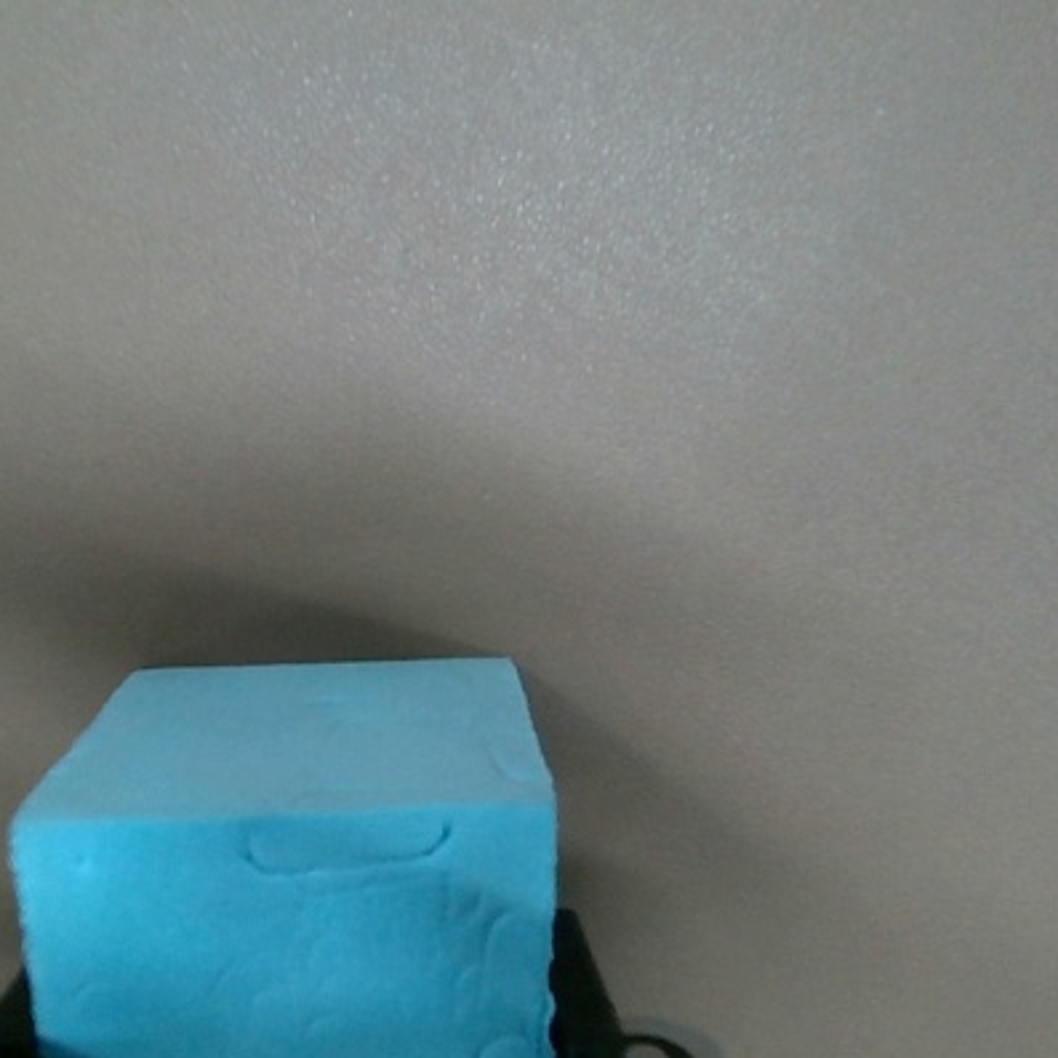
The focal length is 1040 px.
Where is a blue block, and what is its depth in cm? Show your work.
Location: (286, 867)
Endpoints: (25, 940), (550, 922)
Apparent size = √((550 - 25)² + (940 - 922)²) = 525 px
Physical size ≈ 5.8 cm
Depth = focal length × physical size / apparent size = 1040 × 5.8 / 525 = 11.5 cm
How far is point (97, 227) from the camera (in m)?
0.152
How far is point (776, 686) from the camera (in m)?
0.165
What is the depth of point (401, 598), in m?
0.163
